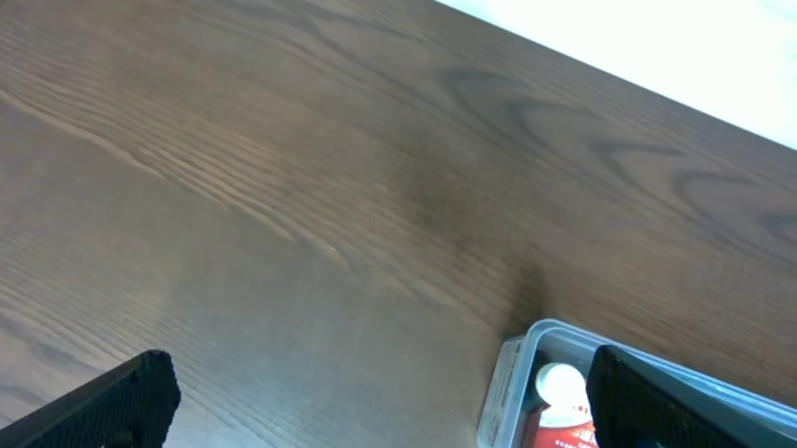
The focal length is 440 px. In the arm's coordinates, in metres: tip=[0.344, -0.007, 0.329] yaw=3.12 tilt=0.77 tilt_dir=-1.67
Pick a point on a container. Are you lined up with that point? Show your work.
Container: at (554, 343)
Going straight down, the gripper lands at: (343, 358)
Error right in the image: about 0.168 m
Error up in the image: about 0.014 m
Image right, in the arm's axes = (cos(yaw), sin(yaw)) = (cos(3.12), sin(3.12)) = (-1.000, 0.022)
Image up, in the arm's axes = (-sin(yaw), cos(yaw)) = (-0.022, -1.000)
Move = error right * image right + error up * image up = 0.168 * (-1.000, 0.022) + 0.014 * (-0.022, -1.000) = (-0.168, -0.010) m
Goal = tip + move = (0.344, -0.007) + (-0.168, -0.010) = (0.176, -0.017) m
Length of the move = sqrt((-0.168)^2 + (-0.010)^2) = 0.168 m
Lined up (within 0.02 m)? 0.168 >= 0.02, so no
